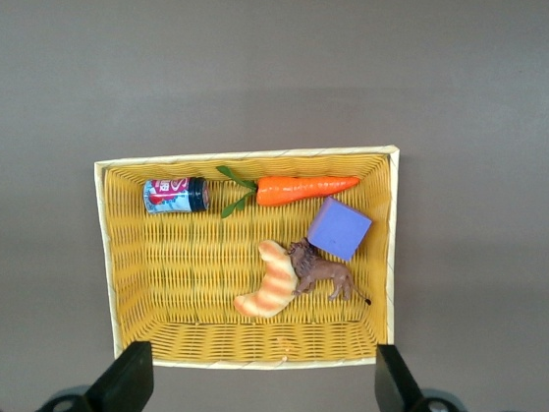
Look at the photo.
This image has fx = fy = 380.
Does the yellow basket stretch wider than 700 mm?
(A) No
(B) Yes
(A)
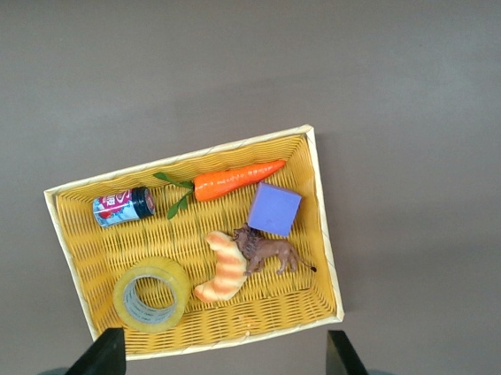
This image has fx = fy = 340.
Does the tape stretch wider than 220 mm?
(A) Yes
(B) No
(B)
